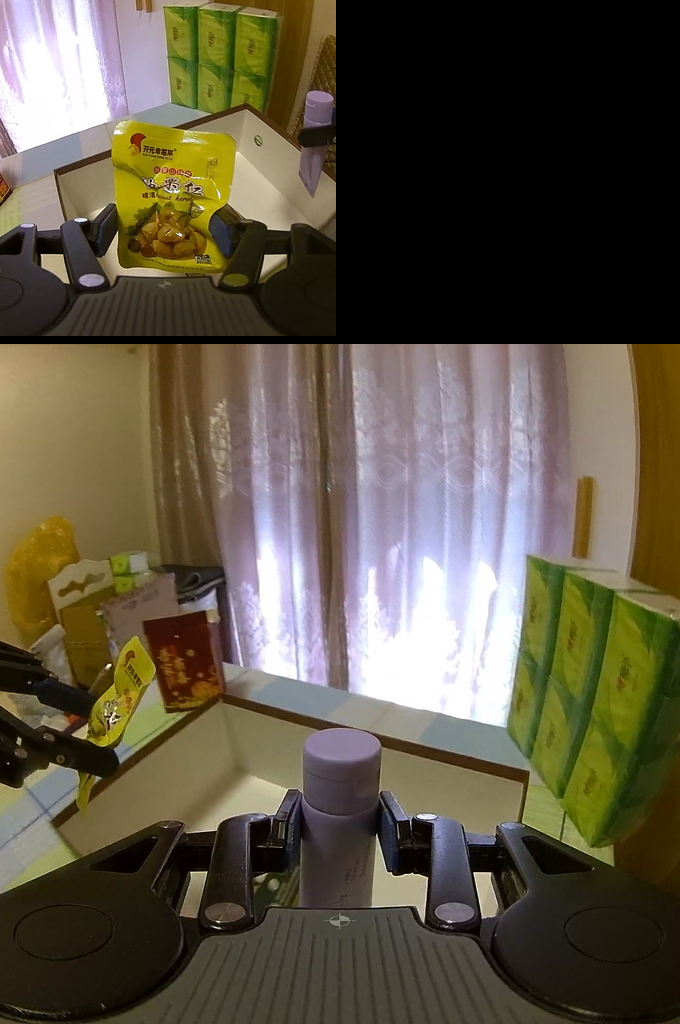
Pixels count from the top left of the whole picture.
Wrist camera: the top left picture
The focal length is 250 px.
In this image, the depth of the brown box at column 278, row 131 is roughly 14.6 in.
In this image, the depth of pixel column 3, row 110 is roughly 42.9 in.
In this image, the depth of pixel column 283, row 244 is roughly 3.5 in.
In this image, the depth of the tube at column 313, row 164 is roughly 8.6 in.
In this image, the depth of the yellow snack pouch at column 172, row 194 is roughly 5.9 in.
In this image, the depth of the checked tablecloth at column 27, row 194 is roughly 16.8 in.
